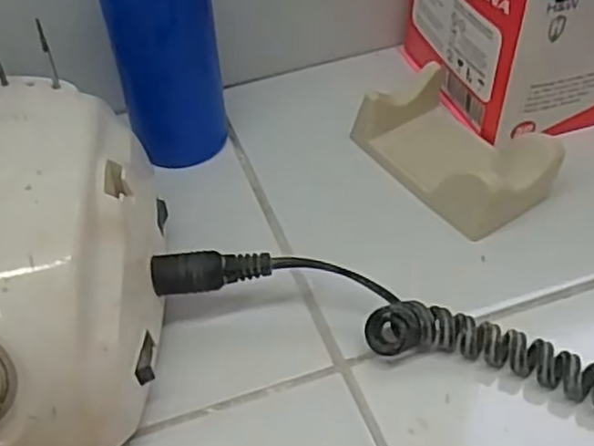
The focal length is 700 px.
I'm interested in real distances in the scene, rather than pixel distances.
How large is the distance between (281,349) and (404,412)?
5.2 cm

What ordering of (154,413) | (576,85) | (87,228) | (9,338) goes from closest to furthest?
(9,338)
(87,228)
(154,413)
(576,85)

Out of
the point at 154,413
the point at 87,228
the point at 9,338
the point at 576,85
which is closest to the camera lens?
the point at 9,338

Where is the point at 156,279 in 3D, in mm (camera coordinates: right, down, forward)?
(-54, 22, 265)

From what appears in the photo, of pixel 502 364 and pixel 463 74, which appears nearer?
pixel 502 364

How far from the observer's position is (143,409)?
253 mm

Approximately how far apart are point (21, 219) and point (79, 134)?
45mm

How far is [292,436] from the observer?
0.25 meters

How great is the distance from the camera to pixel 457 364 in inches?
10.66

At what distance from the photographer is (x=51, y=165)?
0.779 ft

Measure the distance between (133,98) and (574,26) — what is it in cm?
20.0

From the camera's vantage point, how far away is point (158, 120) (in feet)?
1.09

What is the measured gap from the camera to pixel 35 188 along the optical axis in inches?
8.99

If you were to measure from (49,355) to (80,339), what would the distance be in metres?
0.01

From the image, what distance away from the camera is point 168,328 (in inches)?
10.96

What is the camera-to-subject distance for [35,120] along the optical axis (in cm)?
25.2

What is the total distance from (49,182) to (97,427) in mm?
84

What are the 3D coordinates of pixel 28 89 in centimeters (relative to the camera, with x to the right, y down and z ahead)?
(-10.6, -5.2, 26.6)

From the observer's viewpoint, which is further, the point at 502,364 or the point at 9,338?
the point at 502,364

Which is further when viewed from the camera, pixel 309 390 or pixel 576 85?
pixel 576 85

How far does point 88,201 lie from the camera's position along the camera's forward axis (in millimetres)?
236

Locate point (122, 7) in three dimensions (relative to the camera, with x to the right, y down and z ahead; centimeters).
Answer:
(-7.6, -9.3, 29.5)

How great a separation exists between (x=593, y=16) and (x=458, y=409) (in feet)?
0.58
